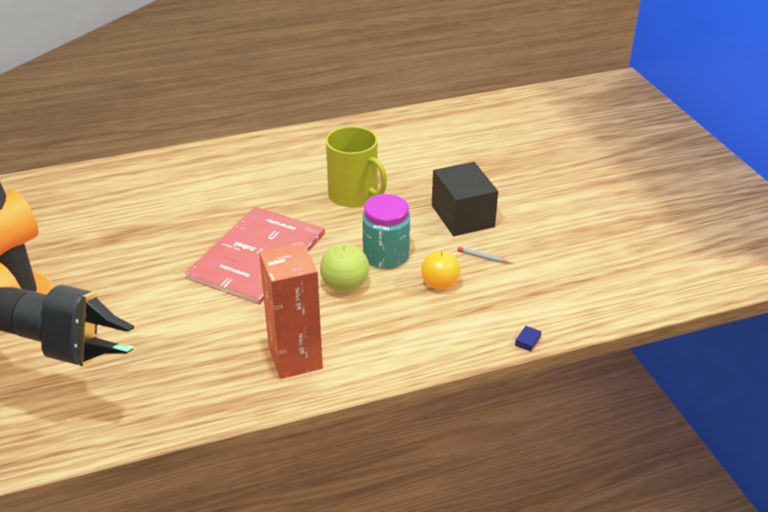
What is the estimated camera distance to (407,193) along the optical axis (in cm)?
172.8

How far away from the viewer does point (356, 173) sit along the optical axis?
1.648 m

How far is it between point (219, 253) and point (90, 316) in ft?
1.218

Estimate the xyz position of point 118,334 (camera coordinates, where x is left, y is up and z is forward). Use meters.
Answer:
(0.399, -0.118, 1.431)

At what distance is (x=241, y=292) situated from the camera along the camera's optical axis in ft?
4.887

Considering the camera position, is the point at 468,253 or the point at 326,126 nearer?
the point at 468,253

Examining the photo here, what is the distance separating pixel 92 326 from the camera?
1.244 metres

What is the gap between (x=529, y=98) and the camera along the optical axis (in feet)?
6.582

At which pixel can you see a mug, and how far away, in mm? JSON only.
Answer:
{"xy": [353, 169], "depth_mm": 1642}

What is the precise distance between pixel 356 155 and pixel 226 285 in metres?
0.321

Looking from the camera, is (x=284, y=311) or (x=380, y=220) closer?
(x=284, y=311)

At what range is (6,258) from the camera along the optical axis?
54.44 inches

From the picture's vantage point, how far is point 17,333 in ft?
4.082

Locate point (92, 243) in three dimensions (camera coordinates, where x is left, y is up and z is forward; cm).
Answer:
(49.2, 2.1, 160.8)

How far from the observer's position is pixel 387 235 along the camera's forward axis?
1.507 m

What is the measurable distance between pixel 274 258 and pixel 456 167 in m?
0.487

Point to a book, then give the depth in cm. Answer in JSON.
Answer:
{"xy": [242, 248], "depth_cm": 157.8}

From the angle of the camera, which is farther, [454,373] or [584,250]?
[584,250]

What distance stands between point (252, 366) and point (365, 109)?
2.067 metres
